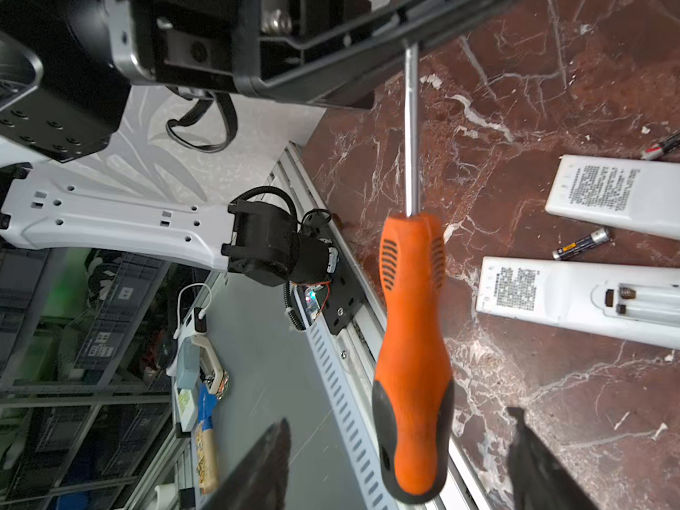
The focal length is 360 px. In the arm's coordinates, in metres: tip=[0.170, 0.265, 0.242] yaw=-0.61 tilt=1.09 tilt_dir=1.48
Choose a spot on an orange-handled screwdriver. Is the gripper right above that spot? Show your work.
Orange-handled screwdriver: pixel (412, 355)
Spot straight below the gripper: (619, 416)
Gap right in the image ≈ -0.005 m
Gap up in the image ≈ 0.022 m
Image right, in the arm's axes = (cos(yaw), sin(yaw)) = (cos(-0.61), sin(-0.61)) = (0.820, -0.573)
Image up, in the arm's axes = (-sin(yaw), cos(yaw)) = (0.573, 0.820)
Move = gap right · image right + gap up · image up = -0.005 · (0.820, -0.573) + 0.022 · (0.573, 0.820) = (0.009, 0.021) m
New position = tip + move = (0.170, 0.265) + (0.009, 0.021) = (0.179, 0.286) m
Length of the move = √(0.009² + 0.021²) = 0.023 m
Lined up (within 0.02 m)? 0.023 ≥ 0.02, so no
